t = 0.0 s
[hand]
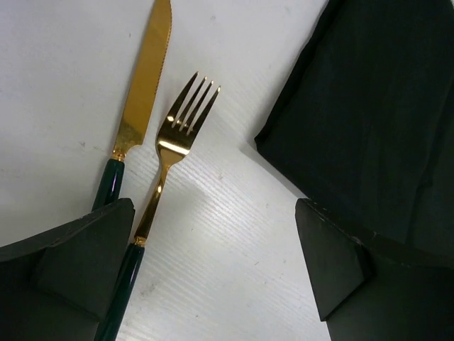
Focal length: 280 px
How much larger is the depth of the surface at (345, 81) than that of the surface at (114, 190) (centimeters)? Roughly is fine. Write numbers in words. nine centimetres
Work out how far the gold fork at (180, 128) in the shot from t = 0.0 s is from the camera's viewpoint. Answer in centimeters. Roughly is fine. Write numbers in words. eighteen centimetres
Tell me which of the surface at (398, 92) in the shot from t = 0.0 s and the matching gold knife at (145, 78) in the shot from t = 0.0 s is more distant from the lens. the surface at (398, 92) in the shot from t = 0.0 s
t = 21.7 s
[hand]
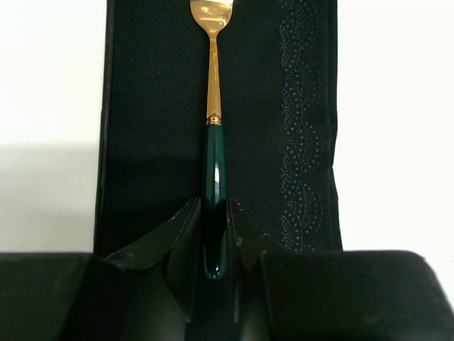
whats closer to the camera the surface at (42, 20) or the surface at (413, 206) the surface at (42, 20)
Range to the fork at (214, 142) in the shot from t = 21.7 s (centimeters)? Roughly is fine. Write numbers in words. fourteen centimetres
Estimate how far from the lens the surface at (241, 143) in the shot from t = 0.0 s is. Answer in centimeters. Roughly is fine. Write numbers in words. twenty-one centimetres
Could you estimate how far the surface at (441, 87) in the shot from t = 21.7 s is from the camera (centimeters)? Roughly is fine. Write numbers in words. twenty-three centimetres
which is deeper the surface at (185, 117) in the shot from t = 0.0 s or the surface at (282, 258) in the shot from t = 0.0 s the surface at (282, 258) in the shot from t = 0.0 s
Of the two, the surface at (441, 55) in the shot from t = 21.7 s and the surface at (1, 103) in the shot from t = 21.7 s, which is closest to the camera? the surface at (1, 103) in the shot from t = 21.7 s
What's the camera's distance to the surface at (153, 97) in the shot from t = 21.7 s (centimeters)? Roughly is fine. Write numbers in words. fourteen centimetres
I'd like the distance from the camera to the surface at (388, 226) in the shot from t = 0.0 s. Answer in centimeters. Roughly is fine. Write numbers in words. twenty-eight centimetres
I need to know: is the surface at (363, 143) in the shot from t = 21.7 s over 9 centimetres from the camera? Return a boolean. true
